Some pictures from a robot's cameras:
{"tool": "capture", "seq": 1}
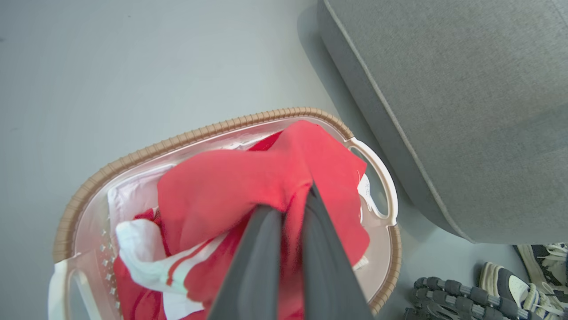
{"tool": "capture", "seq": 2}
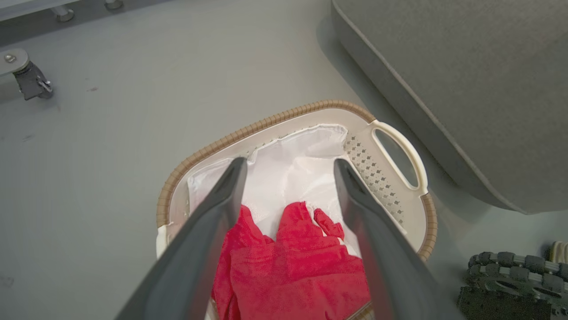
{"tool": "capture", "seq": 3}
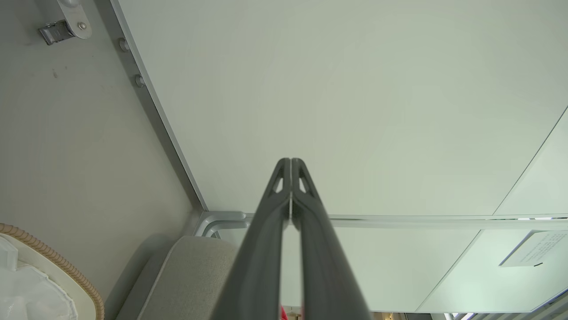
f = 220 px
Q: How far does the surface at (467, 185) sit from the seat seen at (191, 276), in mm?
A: about 861 mm
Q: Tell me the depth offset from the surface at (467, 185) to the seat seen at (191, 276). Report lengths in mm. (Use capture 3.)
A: about -92 mm
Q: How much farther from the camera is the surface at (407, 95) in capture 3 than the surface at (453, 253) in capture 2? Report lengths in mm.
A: 113 mm
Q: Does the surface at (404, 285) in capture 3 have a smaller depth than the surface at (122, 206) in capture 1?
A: no
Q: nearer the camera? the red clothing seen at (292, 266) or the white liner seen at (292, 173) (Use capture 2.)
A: the red clothing
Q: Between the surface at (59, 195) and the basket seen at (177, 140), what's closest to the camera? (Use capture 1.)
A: the basket seen at (177, 140)
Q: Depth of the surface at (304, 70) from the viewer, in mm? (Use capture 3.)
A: about 528 mm
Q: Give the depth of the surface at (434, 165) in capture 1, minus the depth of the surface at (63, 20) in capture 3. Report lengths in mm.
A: -58 mm
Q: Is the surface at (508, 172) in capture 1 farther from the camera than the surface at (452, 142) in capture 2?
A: no
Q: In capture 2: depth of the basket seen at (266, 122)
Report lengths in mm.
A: about 266 mm
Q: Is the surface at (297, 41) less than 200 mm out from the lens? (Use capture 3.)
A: no
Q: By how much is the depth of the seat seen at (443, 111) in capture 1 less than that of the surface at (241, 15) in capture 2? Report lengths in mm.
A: 234 mm
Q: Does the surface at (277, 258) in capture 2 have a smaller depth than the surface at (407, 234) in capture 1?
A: yes
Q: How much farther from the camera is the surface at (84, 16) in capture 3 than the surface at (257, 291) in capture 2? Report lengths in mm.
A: 160 mm
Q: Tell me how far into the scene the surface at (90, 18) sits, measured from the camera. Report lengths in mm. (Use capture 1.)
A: about 325 mm
